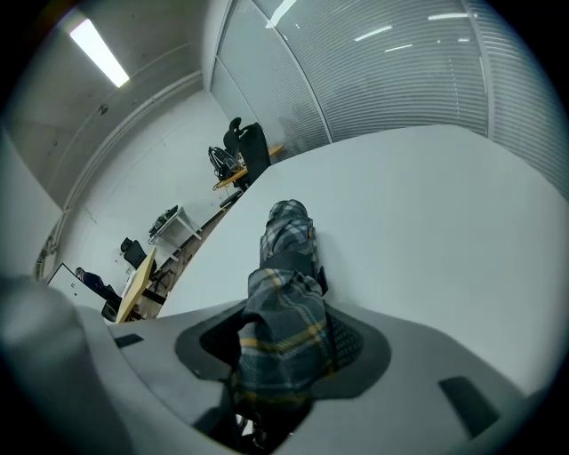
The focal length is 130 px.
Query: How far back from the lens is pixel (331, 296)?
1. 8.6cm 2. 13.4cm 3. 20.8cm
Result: 2. 13.4cm
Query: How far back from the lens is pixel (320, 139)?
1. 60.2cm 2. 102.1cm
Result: 2. 102.1cm
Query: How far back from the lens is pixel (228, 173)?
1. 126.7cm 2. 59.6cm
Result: 1. 126.7cm
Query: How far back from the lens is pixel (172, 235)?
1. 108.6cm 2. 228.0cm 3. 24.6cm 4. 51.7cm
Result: 2. 228.0cm
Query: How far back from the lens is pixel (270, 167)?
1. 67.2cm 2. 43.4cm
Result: 1. 67.2cm
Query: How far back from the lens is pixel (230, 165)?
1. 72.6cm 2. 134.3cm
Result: 2. 134.3cm
